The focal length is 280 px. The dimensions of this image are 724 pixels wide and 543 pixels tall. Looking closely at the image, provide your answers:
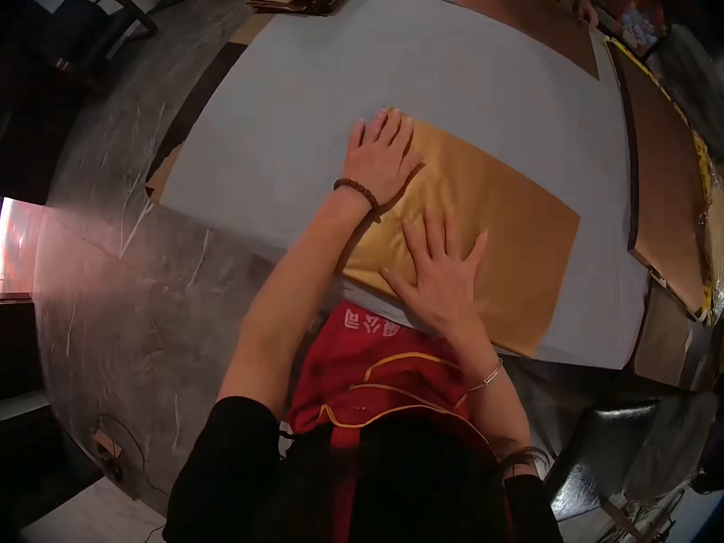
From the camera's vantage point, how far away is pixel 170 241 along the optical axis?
2.933 ft

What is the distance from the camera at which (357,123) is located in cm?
34.9

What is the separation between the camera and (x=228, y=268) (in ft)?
2.86

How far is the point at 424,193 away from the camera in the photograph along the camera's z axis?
0.35m

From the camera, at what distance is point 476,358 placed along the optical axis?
0.962 ft

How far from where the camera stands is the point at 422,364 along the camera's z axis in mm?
441

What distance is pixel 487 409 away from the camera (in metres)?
0.28

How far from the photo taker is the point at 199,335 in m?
0.88

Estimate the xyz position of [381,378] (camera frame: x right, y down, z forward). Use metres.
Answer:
(0.033, 0.174, 0.430)

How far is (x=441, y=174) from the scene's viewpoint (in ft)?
1.16

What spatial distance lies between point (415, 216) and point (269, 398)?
27.2 cm

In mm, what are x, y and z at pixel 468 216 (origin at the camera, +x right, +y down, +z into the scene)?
(142, -74, 347)

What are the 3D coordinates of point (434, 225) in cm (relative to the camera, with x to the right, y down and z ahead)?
(9.3, -5.9, 34.8)
